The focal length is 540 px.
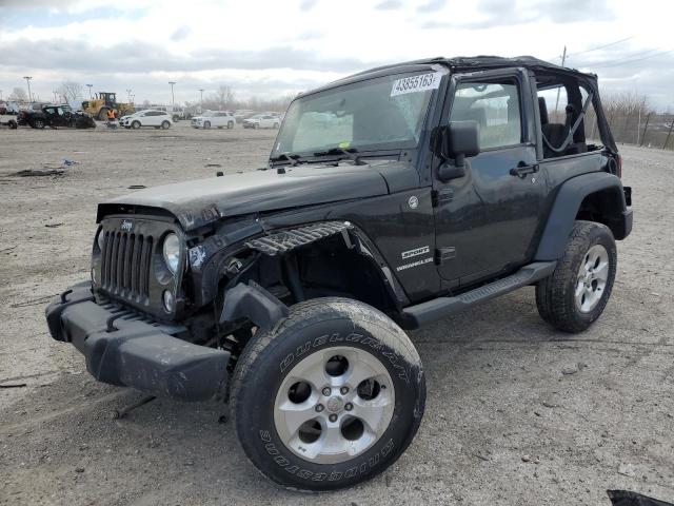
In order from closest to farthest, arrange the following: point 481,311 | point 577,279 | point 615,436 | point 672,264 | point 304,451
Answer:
point 304,451 < point 615,436 < point 577,279 < point 481,311 < point 672,264

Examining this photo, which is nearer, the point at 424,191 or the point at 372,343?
the point at 372,343

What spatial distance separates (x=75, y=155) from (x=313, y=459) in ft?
69.2

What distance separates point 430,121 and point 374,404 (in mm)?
1780

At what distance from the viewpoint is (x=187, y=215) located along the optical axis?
2.62 m

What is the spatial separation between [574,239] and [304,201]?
8.36 ft

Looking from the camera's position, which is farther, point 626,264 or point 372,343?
point 626,264

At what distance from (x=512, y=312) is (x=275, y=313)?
10.7 ft

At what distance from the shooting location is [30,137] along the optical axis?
100 ft

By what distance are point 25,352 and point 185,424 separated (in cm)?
180

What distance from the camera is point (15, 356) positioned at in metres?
4.19

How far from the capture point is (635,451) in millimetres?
2920

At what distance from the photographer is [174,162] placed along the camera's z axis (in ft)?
60.8

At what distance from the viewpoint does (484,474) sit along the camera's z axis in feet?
9.07

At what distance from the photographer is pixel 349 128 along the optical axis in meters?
3.78

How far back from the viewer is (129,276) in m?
3.05

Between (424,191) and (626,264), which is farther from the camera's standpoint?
(626,264)

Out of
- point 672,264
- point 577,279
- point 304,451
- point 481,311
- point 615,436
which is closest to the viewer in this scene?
point 304,451

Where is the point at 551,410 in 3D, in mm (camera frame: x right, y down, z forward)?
(1342, 986, 3377)

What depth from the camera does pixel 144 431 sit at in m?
3.24

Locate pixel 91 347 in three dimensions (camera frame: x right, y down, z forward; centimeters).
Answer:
(-118, 45, 259)

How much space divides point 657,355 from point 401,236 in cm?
238

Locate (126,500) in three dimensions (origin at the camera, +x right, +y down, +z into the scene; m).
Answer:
(-1.03, 1.21, 2.64)
